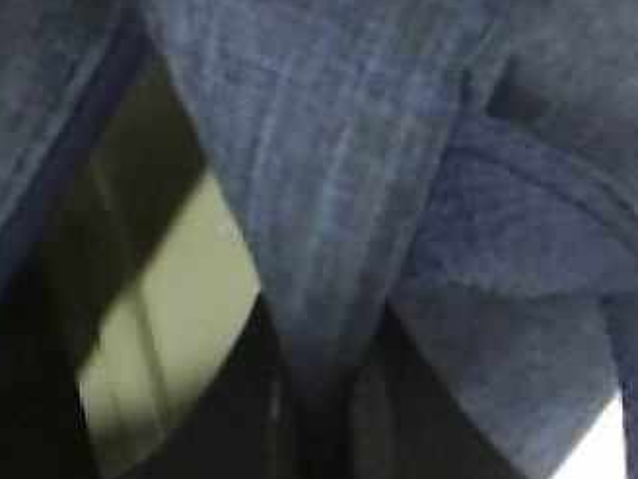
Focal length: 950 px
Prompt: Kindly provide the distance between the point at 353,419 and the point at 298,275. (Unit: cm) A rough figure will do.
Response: The distance is about 2 centimetres.

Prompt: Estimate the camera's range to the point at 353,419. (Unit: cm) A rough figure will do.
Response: About 9 centimetres.

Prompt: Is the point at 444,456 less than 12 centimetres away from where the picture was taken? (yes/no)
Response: Yes

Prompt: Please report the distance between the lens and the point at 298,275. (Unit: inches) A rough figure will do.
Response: The camera is 4 inches from the point at 298,275.

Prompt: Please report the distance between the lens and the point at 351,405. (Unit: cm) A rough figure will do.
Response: Depth: 9 centimetres.

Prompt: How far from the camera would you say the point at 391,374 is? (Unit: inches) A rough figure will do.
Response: Depth: 4 inches.

